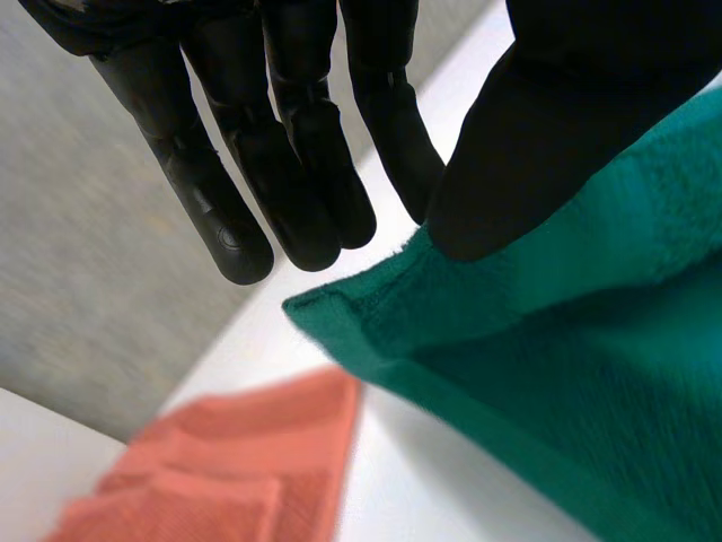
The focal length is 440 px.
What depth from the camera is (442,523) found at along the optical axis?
0.598 ft

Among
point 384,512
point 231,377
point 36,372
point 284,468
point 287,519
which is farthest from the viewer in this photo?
point 36,372

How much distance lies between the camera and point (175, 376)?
580 mm

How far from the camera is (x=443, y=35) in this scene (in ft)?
1.975

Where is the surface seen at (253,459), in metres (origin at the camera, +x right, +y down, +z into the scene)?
(-0.075, 0.128, 0.306)

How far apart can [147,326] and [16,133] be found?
0.250 m

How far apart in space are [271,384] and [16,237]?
35.1cm

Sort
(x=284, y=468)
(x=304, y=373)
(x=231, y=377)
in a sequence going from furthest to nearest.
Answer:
(x=231, y=377)
(x=304, y=373)
(x=284, y=468)

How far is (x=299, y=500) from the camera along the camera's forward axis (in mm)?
244

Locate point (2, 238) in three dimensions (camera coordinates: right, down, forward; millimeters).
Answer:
(-391, -39, 477)

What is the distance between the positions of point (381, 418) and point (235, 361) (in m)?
0.281

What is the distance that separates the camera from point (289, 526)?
236mm

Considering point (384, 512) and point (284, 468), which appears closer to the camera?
point (384, 512)

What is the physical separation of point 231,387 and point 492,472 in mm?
320

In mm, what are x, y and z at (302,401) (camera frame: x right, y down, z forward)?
(-41, 88, 306)

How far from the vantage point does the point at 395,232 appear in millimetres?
387

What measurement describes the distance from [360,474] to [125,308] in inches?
16.81

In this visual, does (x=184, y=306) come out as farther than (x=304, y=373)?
Yes

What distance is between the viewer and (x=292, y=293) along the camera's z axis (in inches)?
19.05

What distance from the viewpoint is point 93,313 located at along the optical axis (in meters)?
0.527

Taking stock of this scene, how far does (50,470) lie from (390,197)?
443mm

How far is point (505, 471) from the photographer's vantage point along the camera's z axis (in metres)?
0.179

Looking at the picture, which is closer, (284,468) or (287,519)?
(287,519)
